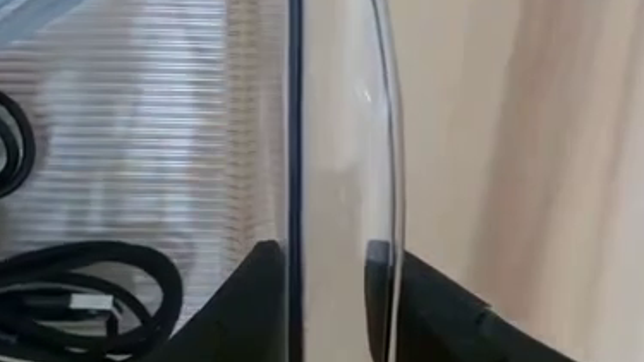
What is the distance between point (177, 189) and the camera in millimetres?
165

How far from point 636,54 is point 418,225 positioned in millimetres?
110

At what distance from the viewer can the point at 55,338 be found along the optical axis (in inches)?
5.90

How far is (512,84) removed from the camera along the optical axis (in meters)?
0.210

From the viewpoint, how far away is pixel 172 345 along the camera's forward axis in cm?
6.4

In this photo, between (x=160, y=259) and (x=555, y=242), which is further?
(x=555, y=242)

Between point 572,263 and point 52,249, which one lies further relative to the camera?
point 572,263

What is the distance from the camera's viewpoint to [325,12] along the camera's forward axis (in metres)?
0.165

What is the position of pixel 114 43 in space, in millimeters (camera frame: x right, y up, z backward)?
(-61, 40, -159)

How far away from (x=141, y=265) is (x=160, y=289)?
1.2 cm

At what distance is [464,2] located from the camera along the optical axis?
0.674ft

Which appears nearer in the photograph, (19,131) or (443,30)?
(19,131)

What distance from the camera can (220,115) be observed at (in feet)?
0.541

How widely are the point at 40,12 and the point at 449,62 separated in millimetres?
136

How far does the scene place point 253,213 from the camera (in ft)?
0.565

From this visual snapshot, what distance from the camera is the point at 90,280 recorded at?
15.2 cm

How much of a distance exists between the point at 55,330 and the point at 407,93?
0.137 m

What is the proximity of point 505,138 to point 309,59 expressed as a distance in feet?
0.279

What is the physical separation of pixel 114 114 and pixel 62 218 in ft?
0.112

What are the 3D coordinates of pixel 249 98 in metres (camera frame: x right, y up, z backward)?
(-0.022, 0.025, -0.166)

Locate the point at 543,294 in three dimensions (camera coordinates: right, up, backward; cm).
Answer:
(8.1, -4.2, -21.3)
